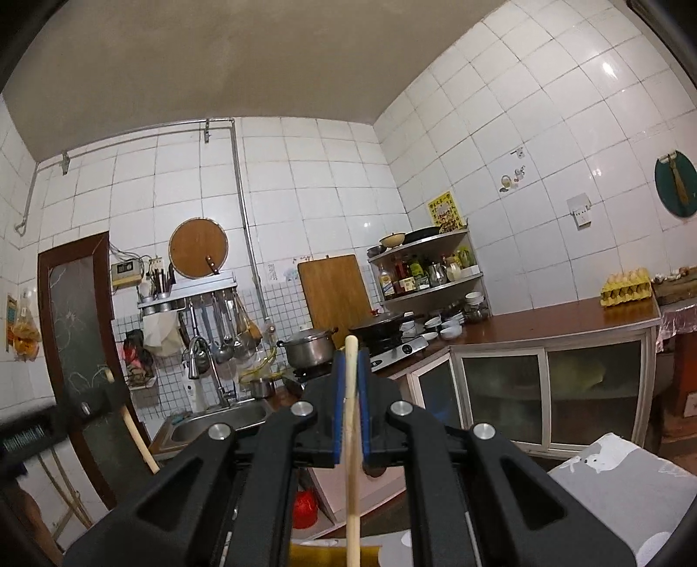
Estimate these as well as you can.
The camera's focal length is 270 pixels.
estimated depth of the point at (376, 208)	209 centimeters
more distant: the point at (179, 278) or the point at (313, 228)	the point at (313, 228)
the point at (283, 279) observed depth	162 centimeters
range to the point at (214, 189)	150 centimeters
